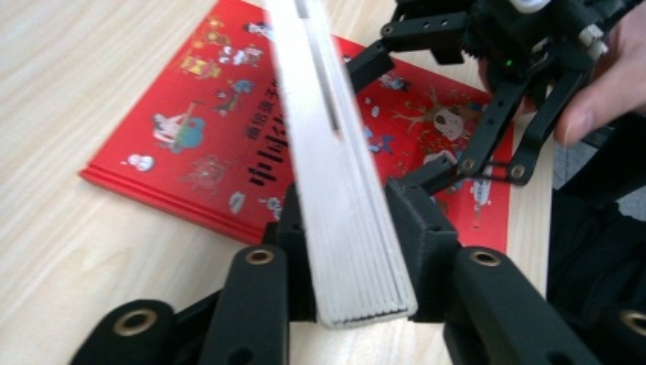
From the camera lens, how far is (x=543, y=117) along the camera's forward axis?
5.96 inches

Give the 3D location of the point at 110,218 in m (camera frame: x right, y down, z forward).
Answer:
(-0.116, 0.020, 0.181)

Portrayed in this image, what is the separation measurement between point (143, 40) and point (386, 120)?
0.19m

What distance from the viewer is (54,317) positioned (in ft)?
0.51

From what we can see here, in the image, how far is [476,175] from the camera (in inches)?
6.52

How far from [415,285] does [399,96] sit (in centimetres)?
18.6

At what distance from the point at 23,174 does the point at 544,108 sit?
0.27 meters

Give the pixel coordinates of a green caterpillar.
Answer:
[335, 189]

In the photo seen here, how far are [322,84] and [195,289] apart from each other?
0.12 metres

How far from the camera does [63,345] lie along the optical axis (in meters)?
0.15

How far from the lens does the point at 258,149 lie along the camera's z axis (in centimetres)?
20.1

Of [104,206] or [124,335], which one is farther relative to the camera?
[104,206]

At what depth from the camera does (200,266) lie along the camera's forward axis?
0.18 m

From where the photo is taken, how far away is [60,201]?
0.18m

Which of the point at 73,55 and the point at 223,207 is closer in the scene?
the point at 223,207

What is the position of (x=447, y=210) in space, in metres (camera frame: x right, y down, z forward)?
(0.078, 0.018, 0.204)

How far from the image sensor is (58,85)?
21.2 centimetres

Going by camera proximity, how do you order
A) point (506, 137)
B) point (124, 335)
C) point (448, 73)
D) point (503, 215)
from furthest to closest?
point (448, 73), point (506, 137), point (503, 215), point (124, 335)
